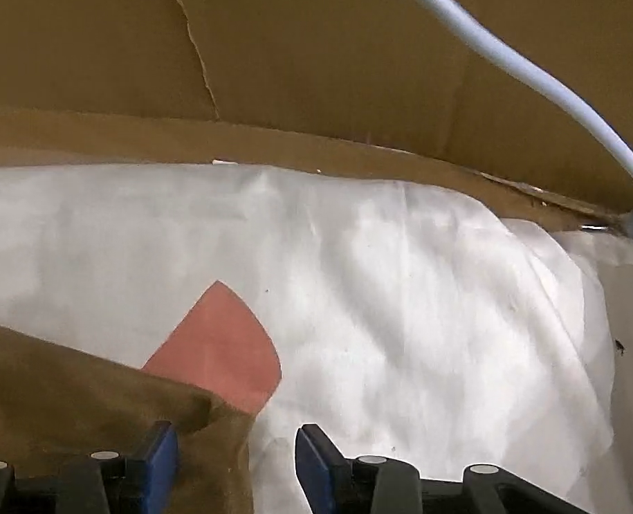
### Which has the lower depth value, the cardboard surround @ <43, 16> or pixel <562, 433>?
pixel <562, 433>

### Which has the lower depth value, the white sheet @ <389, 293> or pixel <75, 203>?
the white sheet @ <389, 293>

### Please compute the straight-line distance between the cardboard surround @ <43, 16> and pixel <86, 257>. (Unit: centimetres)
12.8 cm

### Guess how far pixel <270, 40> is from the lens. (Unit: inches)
8.0 in

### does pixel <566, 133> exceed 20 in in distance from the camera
no

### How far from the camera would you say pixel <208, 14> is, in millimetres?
198 mm

